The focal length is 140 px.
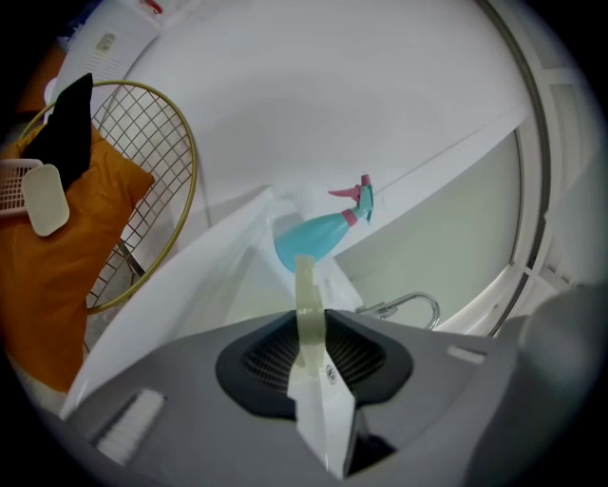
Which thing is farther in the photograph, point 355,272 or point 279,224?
point 355,272

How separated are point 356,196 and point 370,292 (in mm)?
593

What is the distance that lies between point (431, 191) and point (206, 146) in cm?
61.3

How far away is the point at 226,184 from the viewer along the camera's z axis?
310 millimetres

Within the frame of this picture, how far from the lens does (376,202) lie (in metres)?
0.336

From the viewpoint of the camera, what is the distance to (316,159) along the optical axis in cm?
29.5

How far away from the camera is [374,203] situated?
1.106ft

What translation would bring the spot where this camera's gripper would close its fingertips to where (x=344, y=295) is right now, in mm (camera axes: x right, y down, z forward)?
(112, 112, 306)

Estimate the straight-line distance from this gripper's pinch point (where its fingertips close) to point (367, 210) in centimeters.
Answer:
19.4

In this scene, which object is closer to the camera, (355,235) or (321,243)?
(321,243)

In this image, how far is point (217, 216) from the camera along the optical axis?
34.4 cm

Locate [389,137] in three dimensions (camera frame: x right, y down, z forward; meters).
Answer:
(0.202, -0.251, 0.270)

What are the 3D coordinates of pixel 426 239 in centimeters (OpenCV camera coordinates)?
(55.4, -1.1, 54.3)

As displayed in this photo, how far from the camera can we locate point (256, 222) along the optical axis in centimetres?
19.9

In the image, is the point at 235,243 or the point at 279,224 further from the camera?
the point at 279,224

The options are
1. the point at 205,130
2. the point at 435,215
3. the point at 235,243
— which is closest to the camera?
the point at 235,243

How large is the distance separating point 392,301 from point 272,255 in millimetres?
439

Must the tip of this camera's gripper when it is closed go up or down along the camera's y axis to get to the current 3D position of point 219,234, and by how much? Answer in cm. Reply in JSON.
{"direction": "up", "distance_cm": 6.0}

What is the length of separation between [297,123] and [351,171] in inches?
6.40

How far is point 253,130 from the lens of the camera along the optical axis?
0.263m

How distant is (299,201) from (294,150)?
0.116 meters

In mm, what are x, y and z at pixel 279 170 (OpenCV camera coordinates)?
(-58, -161, 303)

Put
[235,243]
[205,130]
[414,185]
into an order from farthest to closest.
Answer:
[414,185]
[205,130]
[235,243]

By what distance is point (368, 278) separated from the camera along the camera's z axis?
0.613 m

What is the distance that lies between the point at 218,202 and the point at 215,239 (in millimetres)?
278

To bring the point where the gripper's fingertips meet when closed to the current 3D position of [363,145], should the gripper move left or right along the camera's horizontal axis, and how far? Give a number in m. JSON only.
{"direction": "right", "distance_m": 0.126}

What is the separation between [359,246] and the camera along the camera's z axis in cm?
54.6
